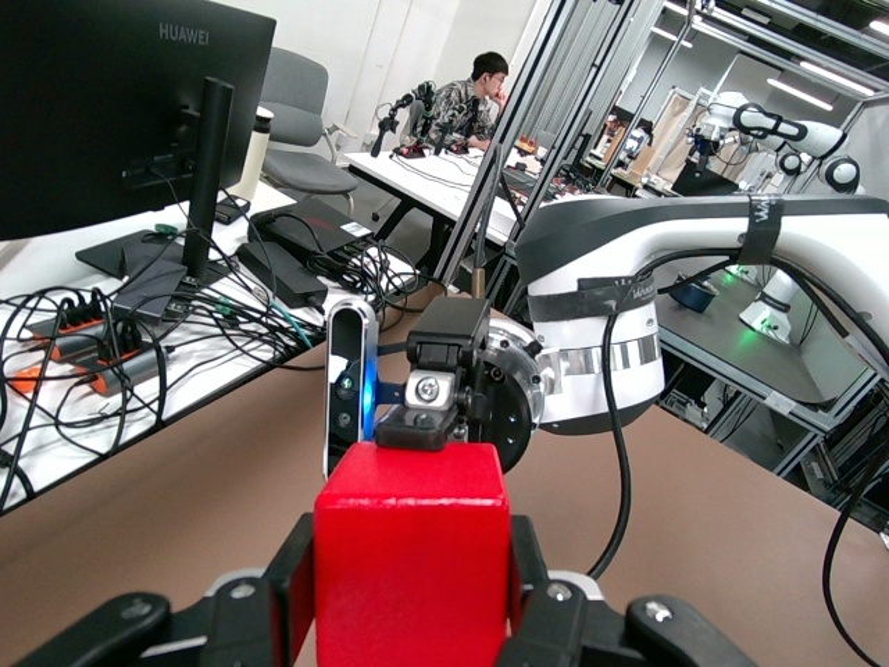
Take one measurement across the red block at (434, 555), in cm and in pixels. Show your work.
True size ≈ 4.8 cm
Edges: (314, 555), (507, 555)
Apparent size = 507 - 314 = 193 px
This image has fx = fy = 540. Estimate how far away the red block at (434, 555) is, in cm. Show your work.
Distance = focal length * true size / apparent size = 540 * 4.8 / 193 = 13.4 cm
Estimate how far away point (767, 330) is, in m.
2.545
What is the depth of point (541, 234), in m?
0.389
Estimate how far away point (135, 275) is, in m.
0.811
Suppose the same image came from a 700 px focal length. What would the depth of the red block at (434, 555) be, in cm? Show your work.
Distance = focal length * true size / apparent size = 700 * 4.8 / 193 = 17.4 cm
